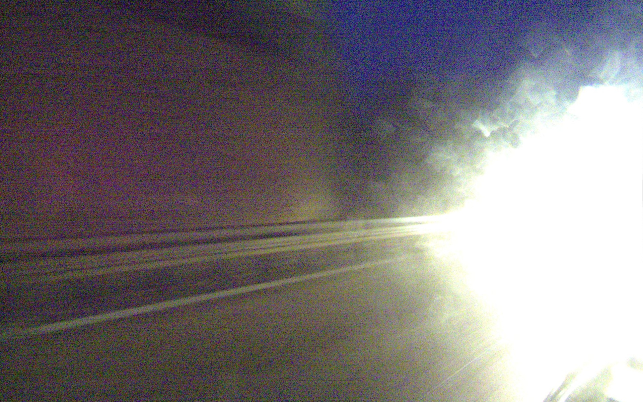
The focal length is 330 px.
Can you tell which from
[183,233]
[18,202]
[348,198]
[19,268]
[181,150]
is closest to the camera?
[19,268]

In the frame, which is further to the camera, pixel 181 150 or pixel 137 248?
pixel 181 150

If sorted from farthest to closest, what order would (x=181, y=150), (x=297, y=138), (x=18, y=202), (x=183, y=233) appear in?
(x=297, y=138) → (x=181, y=150) → (x=183, y=233) → (x=18, y=202)

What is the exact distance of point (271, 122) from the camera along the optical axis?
24.8 feet

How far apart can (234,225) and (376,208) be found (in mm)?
8088

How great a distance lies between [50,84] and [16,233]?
216 centimetres

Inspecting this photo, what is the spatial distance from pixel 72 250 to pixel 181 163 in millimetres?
2207

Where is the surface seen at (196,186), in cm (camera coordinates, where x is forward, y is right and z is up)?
(638, -233, 21)

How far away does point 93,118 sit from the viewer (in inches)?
211

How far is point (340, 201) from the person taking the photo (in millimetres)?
14034

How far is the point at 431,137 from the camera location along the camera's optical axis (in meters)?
19.8

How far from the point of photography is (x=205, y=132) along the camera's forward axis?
655cm

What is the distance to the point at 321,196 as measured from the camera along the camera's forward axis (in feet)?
32.1

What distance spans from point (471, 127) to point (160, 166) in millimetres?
21919

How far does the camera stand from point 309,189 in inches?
326

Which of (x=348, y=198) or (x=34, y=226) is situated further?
(x=348, y=198)

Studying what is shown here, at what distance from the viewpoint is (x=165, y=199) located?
6005 mm

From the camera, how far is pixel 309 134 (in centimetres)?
847

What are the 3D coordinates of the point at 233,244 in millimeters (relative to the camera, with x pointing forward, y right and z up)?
(6198, -1562, -842)

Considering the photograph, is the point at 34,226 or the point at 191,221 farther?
the point at 191,221

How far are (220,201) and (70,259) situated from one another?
266cm

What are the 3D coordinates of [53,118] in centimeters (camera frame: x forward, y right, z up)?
(502, -398, 114)

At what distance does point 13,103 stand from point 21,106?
90 millimetres
